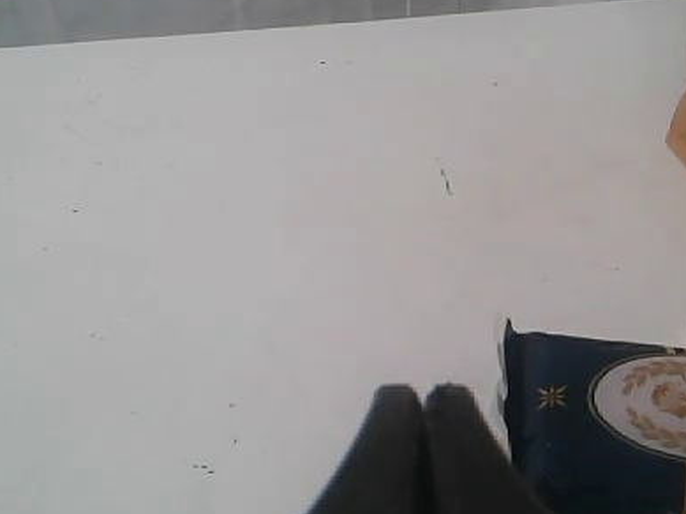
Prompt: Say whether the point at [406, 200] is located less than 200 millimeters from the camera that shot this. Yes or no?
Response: No.

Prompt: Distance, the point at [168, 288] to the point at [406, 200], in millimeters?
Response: Straight line: 139 millimeters.

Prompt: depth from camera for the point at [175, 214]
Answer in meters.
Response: Approximately 0.489 meters.

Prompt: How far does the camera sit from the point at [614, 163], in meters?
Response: Looks like 0.503 meters.

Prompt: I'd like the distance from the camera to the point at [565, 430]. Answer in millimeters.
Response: It's about 297 millimeters away.

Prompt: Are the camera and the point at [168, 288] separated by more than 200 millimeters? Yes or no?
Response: Yes.

